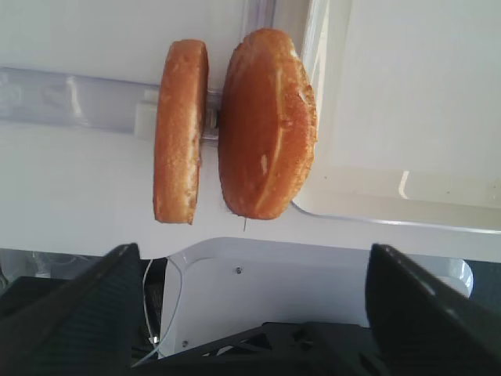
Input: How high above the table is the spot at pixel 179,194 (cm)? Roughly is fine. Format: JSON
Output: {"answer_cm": 10}
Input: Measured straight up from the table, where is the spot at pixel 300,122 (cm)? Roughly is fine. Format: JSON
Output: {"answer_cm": 10}
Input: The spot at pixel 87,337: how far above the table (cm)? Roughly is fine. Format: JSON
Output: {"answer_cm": 19}
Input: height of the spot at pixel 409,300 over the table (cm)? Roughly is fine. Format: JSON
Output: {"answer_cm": 18}
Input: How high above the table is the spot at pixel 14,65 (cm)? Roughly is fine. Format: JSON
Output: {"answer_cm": 0}
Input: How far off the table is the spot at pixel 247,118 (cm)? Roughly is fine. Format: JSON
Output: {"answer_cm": 6}
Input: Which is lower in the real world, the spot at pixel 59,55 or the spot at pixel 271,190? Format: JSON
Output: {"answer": "spot at pixel 59,55"}
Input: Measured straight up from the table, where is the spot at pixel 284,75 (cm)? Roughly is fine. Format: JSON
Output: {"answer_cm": 8}
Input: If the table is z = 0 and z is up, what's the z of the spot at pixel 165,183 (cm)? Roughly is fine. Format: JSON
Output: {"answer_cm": 10}
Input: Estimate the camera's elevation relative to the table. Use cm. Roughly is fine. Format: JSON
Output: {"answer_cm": 25}
